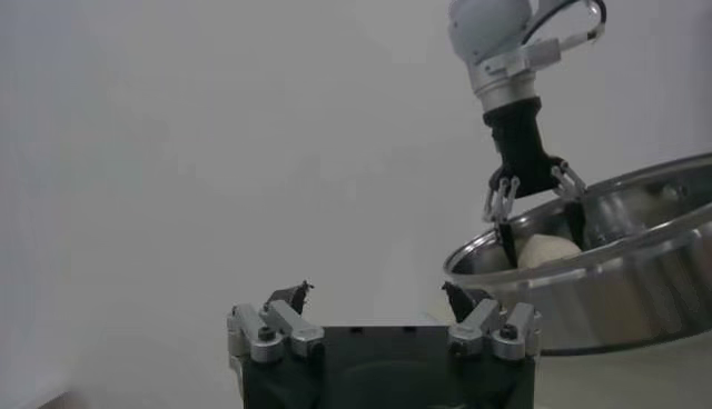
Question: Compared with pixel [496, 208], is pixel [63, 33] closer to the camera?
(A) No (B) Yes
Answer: (A)

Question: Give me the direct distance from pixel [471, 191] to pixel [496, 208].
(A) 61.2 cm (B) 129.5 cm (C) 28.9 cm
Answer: (C)

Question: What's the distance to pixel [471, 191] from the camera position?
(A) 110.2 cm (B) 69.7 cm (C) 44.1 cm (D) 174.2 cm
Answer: (B)

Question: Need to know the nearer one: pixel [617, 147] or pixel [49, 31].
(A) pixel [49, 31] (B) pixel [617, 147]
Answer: (A)

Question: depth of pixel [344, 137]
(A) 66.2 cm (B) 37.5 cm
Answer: (A)

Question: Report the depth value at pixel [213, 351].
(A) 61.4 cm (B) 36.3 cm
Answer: (A)

